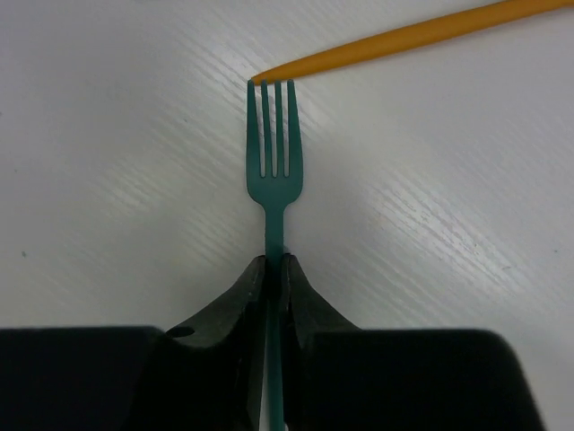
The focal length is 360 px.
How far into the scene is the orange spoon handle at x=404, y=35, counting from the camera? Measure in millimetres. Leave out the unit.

132

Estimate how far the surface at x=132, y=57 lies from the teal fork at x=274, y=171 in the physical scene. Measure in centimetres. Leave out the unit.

7.0

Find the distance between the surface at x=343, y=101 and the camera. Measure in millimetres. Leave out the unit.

139

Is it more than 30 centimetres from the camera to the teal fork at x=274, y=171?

no

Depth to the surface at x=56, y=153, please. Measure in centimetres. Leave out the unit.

14.1

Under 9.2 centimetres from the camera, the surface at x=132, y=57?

no

